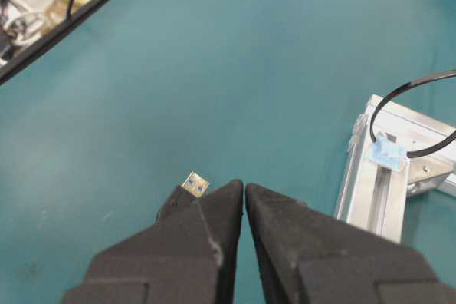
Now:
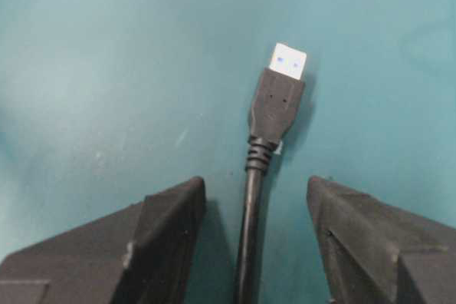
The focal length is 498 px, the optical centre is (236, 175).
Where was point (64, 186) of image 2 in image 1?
[15, 239]
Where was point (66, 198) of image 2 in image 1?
[14, 247]
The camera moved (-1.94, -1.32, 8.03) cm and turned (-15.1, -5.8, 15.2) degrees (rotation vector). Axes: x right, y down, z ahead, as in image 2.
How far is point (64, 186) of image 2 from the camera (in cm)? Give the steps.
Same point in image 1: (15, 239)
Lens distortion: small
Corrected for the turn = (15, 239) rotated by (15.1, 5.8, -15.2) degrees = (81, 155)
Shift in y = 155 − 186 = -31 px
Pixels from centre = 155 − 175 = -20 px
Depth = (focal length × move down − pixels from centre × move ahead) ÷ shift = (498 × (-1.32) − (-20) × 8.03) ÷ (-31) = (-657.36 − (-160.6)) ÷ (-31) = -496.76 ÷ (-31) = 16.0 cm
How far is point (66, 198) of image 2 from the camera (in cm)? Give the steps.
Same point in image 1: (14, 247)
Lens distortion: small
Corrected for the turn = (14, 247) rotated by (15.1, 5.8, -15.2) degrees = (83, 163)
Shift in y = 163 − 198 = -35 px
Pixels from centre = 163 − 175 = -12 px
Depth = (focal length × move down − pixels from centre × move ahead) ÷ shift = (498 × (-1.32) − (-12) × 8.03) ÷ (-35) = (-657.36 − (-96.36)) ÷ (-35) = -561 ÷ (-35) = 16.0 cm
